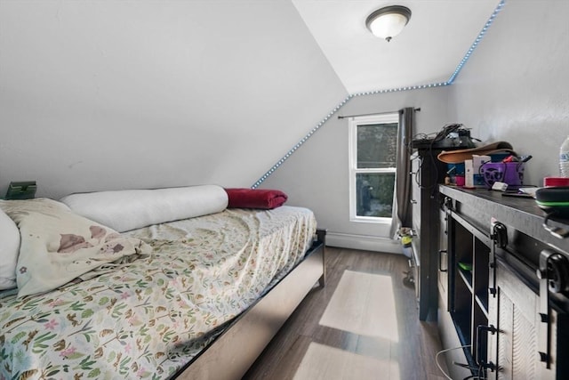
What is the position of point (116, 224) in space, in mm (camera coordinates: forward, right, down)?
(1587, -1050, 217)

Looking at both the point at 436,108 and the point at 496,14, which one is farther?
the point at 436,108

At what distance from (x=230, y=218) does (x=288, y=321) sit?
0.92m

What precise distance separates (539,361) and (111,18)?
5.71ft

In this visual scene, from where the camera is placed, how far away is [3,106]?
1.08 metres

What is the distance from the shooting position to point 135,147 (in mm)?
1738

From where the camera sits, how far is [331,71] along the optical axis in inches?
98.3

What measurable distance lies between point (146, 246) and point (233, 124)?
1357mm

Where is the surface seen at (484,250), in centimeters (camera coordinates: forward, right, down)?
(102, 81, 24)

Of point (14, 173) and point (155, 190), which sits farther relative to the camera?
point (155, 190)

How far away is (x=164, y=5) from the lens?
1146 mm

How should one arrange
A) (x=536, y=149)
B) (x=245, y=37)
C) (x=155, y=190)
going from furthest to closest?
(x=155, y=190) → (x=245, y=37) → (x=536, y=149)

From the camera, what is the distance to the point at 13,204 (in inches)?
43.6

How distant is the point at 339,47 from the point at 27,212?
2175 mm

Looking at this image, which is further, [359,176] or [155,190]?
[359,176]

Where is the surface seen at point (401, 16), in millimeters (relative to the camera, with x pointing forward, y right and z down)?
(1557, 719, -1066)

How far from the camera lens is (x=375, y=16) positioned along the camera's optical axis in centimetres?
158

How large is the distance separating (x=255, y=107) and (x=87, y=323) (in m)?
1.88

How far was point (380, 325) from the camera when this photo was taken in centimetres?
186

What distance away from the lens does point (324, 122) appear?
3.58 meters

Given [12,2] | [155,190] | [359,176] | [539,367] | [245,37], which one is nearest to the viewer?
[539,367]

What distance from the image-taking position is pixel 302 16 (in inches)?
63.4

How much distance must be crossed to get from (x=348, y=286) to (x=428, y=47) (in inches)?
87.4
